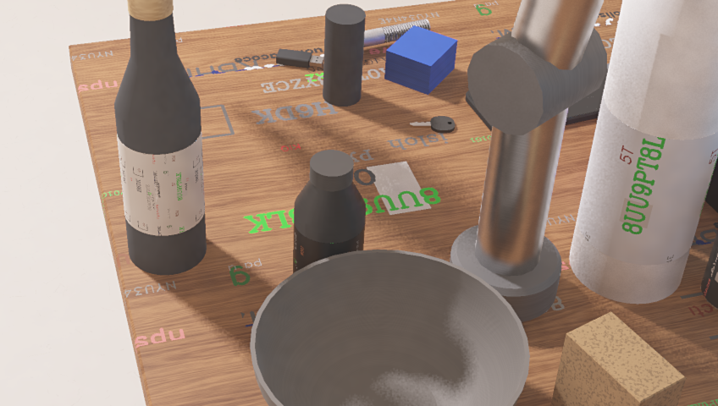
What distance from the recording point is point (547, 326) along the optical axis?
90.6 cm

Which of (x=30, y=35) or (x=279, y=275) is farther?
(x=30, y=35)

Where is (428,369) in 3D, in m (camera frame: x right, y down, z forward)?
(0.048, 0.116, 0.859)

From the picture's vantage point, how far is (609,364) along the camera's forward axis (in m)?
0.751

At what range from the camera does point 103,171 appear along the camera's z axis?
3.355ft

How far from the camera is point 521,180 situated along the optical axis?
83.8cm

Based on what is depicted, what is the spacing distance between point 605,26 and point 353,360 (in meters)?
0.540

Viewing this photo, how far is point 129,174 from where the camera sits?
0.877 meters

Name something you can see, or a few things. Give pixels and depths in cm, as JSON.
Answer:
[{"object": "cylinder", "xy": [343, 54], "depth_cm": 107.5}, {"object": "plug", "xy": [298, 58], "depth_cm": 115.1}]

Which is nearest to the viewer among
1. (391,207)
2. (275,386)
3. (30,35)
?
(275,386)

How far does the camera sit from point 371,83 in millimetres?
1142

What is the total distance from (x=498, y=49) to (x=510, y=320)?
0.595 feet

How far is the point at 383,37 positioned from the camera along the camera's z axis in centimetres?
117.7

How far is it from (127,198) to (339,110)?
0.272 meters

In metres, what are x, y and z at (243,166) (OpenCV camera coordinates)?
(-0.098, -0.031, 1.037)

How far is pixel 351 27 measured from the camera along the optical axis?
3.473 feet

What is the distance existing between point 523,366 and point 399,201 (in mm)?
260

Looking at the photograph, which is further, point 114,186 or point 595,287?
point 114,186
